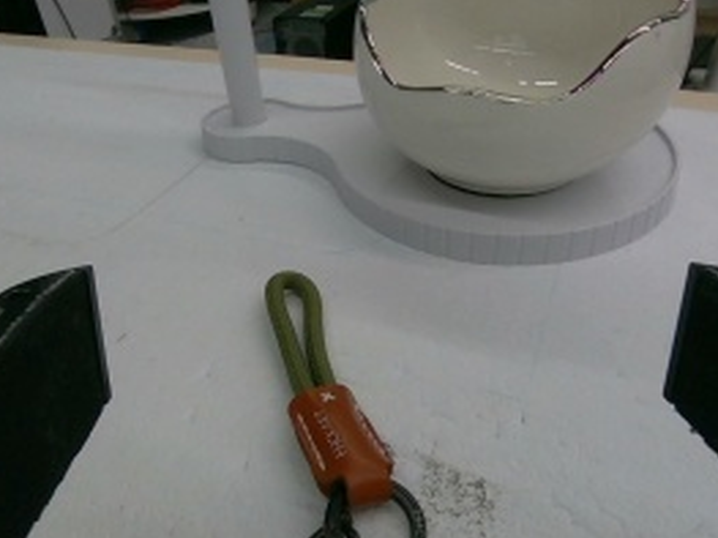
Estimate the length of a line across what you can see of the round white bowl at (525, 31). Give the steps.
True span ≈ 12.5 cm
Opposite edges: (359, 65), (686, 65)
Span in pixels = 686 - 359 = 327 px
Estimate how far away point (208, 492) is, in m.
0.17
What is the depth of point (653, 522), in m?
0.16
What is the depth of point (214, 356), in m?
0.22
